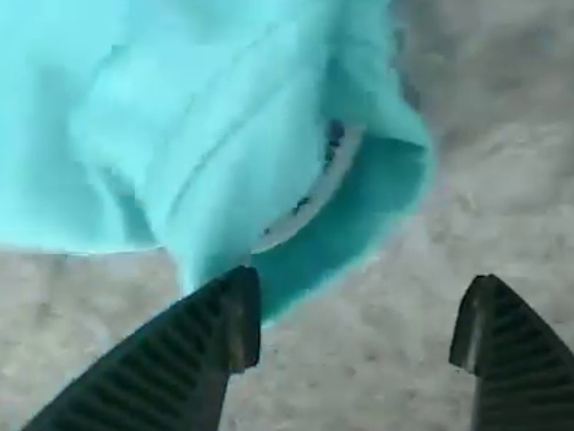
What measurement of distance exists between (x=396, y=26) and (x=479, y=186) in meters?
0.04

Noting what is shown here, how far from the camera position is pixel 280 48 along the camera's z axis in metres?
0.12

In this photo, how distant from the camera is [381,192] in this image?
5.71 inches

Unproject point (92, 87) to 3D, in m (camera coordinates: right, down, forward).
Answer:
(-0.041, -0.027, 0.137)

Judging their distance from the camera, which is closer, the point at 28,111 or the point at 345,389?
the point at 28,111

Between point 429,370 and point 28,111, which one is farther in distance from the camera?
point 429,370

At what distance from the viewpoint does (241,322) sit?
0.12m

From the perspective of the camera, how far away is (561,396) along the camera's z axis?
9.3 centimetres

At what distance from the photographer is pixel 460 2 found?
0.12 metres

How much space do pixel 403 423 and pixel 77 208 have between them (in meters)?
0.12

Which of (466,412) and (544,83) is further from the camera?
(466,412)

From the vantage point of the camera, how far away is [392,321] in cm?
17.6

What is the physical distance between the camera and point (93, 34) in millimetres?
131

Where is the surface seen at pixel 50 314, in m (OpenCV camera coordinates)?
(-0.068, 0.028, 0.194)

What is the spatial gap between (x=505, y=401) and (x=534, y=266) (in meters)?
0.07

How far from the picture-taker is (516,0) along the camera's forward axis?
0.399ft

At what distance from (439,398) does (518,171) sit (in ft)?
0.26

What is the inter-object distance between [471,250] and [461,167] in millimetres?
24

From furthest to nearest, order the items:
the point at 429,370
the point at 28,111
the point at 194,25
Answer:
the point at 429,370, the point at 28,111, the point at 194,25

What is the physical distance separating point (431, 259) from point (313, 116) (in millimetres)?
54

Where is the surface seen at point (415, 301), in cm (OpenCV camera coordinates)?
(3.4, 2.2, 17.1)

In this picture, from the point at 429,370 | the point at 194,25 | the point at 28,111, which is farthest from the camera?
the point at 429,370

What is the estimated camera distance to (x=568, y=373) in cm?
9.7
